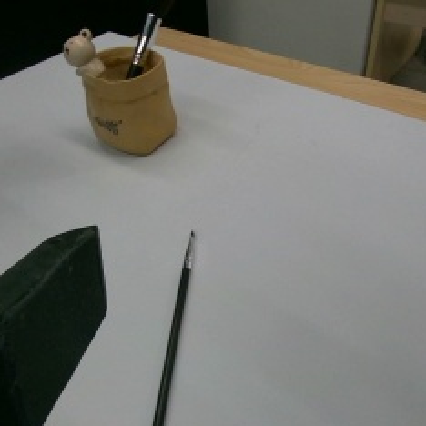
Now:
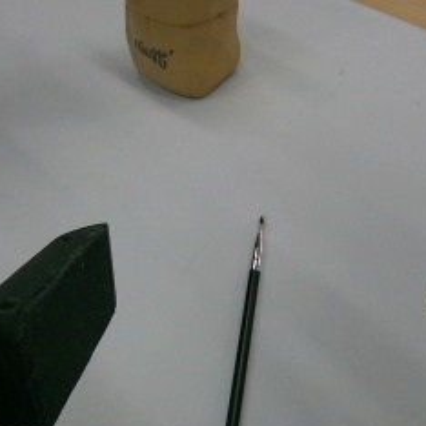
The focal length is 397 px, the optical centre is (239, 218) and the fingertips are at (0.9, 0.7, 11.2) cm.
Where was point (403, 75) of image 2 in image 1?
[303, 124]
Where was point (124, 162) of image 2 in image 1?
[87, 205]
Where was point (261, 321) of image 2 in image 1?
[191, 315]
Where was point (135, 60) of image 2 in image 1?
[96, 132]
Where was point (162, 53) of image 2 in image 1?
[114, 123]
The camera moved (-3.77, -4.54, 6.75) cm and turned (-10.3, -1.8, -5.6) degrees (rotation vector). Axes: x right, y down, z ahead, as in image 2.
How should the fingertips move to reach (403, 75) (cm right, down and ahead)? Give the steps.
Same point in image 1: (303, 124)
Lens distortion: small
Corrected for the turn = (303, 124) rotated by (10.3, 1.8, 5.6) degrees = (333, 52)
Disparity in x = 333 - 403 = -70 px
Pixels from centre = 333 - 239 = 94 px
Depth = (focal length * move right - pixels from centre * move ahead) / disparity = (397 * (-3.77) - 94 * 6.75) / (-70) = (-1496.69 - 634.5) / (-70) = -2131.19 / (-70) = 30.4 cm
Right of the camera = (x - centre x) * depth / focal length = (403 - 239) * 30.4 / 397 = 12.6 cm
Down from the camera = (y - centre y) * depth / focal length = (75 - 218) * 30.4 / 397 = -11.0 cm
Offset = (right, down, depth) - fingertips = (12.6, -11.0, 30.4) - (0.9, 0.7, 11.2) = (11.7, -11.7, 19.2) cm
Between the fingers? no
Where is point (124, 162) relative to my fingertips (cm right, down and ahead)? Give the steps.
Same point in image 1: (87, 205)
Lens distortion: small
Corrected for the turn = (87, 205) rotated by (10.3, 1.8, 5.6) degrees = (103, 118)
Disparity in y = 118 - 162 = -44 px
Pixels from centre = 118 - 218 = -100 px
Depth = (focal length * move down - pixels from centre * move ahead) / disparity = (397 * (-4.54) - (-100) * 6.75) / (-44) = (-1802.38 - (-675)) / (-44) = -1127.38 / (-44) = 25.6 cm
Right of the camera = (x - centre x) * depth / focal length = (124 - 239) * 25.6 / 397 = -7.4 cm
Down from the camera = (y - centre y) * depth / focal length = (162 - 218) * 25.6 / 397 = -3.6 cm
Offset = (right, down, depth) - fingertips = (-7.4, -3.6, 25.6) - (0.9, 0.7, 11.2) = (-8.3, -4.3, 14.4) cm
Between the fingers? no
